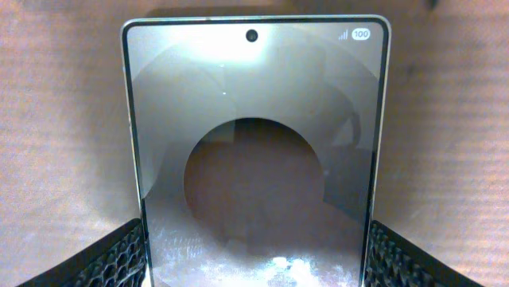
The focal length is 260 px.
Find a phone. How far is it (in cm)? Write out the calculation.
Position in the image: (257, 88)
Opposite edges: (134, 150), (378, 150)
Span in the image = 378 - 134 = 244 px
Physical span ~ 8.4 cm
Distance from the camera = focal length * physical span / span in the image = 260 * 8.4 / 244 = 9.0 cm
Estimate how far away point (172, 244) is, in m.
0.10
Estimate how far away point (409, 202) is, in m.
0.09
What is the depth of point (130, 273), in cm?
8.7
